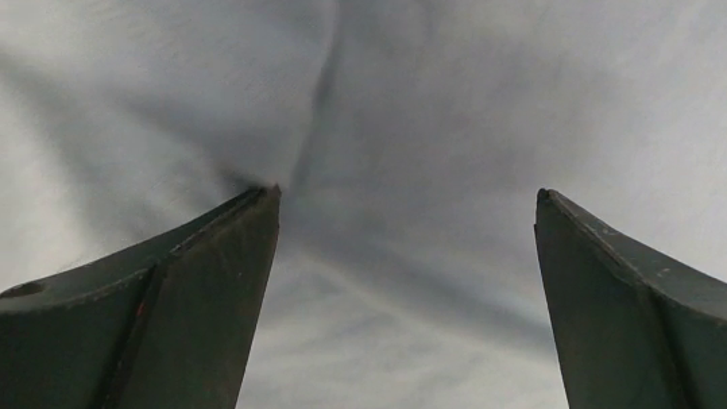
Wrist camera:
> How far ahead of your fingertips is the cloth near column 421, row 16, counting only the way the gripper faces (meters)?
0.039
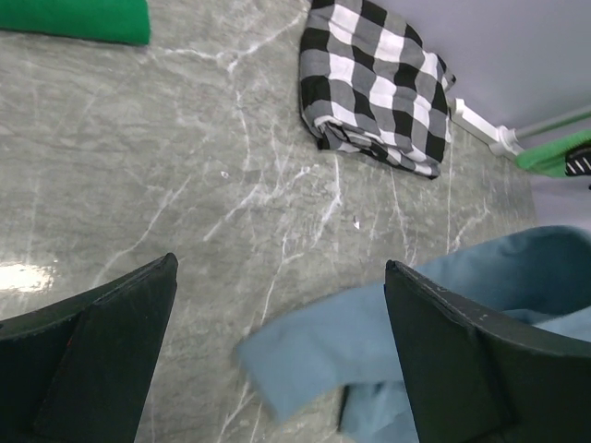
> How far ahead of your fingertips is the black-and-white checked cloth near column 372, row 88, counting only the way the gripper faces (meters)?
0.347
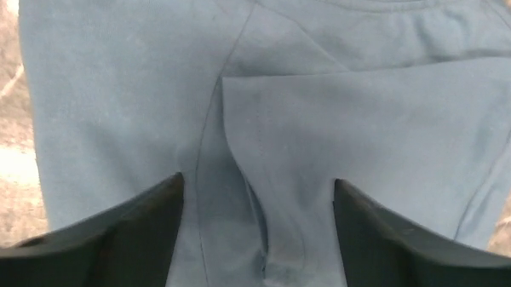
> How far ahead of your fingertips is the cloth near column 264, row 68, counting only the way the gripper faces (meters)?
0.070
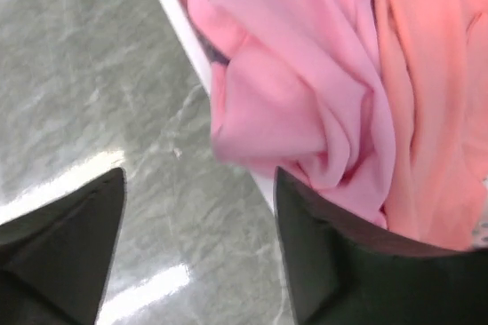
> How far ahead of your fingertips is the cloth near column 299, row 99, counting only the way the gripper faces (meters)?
0.053
